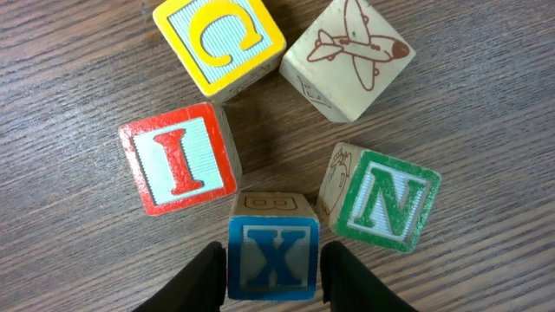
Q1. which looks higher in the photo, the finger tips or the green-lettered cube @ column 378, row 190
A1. The green-lettered cube @ column 378, row 190.

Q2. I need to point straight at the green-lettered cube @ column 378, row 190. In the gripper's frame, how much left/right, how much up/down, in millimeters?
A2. Right: 34 mm; up: 22 mm.

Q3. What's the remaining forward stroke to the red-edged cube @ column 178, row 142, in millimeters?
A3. About 8 mm.

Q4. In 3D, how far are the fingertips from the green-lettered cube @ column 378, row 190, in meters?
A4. About 0.041 m.

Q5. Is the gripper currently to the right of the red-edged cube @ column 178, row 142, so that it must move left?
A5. Yes.

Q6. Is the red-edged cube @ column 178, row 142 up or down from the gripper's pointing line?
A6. Up.

